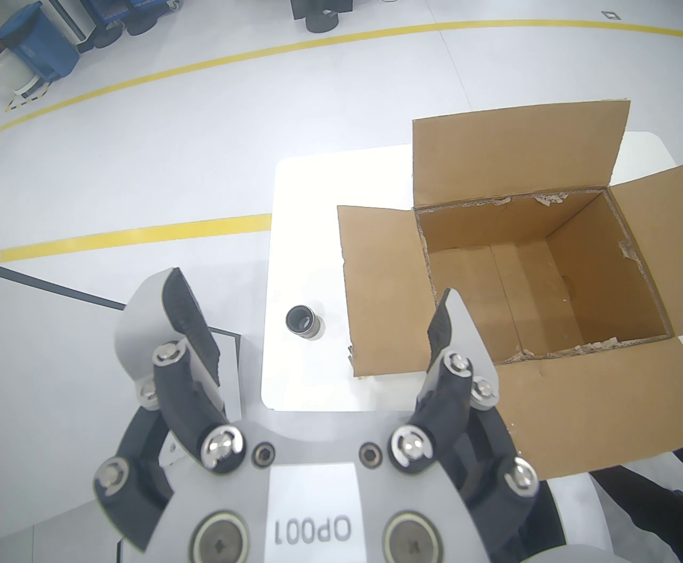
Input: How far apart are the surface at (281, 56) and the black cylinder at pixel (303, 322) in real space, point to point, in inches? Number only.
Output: 85.9
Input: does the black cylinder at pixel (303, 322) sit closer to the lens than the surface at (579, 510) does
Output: Yes
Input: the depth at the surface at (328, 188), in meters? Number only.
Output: 0.611
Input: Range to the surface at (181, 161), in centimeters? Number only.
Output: 153.8
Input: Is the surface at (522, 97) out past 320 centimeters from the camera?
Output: No
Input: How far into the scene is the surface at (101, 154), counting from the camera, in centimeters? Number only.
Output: 165.0
